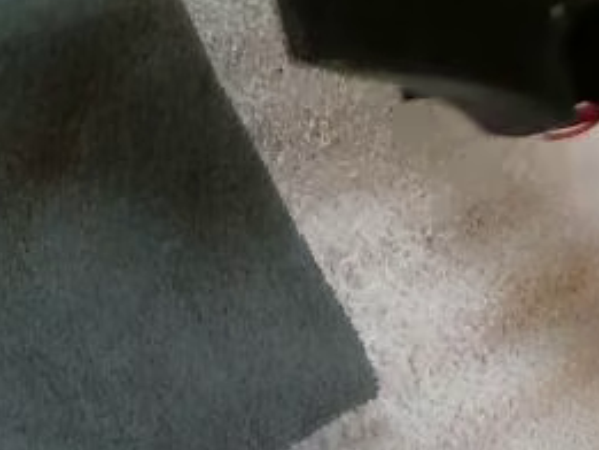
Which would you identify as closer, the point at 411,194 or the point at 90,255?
the point at 90,255

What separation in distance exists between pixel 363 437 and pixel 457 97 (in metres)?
0.155

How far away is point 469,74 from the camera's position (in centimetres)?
27.7

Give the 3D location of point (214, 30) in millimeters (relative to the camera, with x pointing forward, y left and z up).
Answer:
(436, 26, 59)

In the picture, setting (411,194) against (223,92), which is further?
(411,194)

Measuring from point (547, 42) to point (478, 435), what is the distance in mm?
196

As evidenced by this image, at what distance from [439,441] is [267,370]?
0.229ft

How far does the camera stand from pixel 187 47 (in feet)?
1.373

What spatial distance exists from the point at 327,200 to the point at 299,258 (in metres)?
0.029

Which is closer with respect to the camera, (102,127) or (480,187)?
(102,127)

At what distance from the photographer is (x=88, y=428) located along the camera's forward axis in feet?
1.141

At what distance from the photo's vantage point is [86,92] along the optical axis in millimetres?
387

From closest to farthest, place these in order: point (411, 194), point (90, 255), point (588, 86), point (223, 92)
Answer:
point (588, 86), point (90, 255), point (223, 92), point (411, 194)

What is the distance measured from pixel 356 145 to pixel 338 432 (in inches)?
4.03

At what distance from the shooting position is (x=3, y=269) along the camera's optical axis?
350 mm

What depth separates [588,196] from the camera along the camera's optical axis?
53.7 cm

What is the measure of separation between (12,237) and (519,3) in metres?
0.147

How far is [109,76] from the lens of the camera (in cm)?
39.4

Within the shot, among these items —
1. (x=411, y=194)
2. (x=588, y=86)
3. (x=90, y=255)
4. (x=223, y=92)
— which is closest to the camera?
(x=588, y=86)

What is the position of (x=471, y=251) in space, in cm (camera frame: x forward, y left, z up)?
(47.8, -5.9, -0.9)

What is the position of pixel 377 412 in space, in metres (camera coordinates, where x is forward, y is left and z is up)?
(0.419, -0.024, -0.056)

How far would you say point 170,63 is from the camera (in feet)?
1.350

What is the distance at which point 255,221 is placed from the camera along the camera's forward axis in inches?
16.20
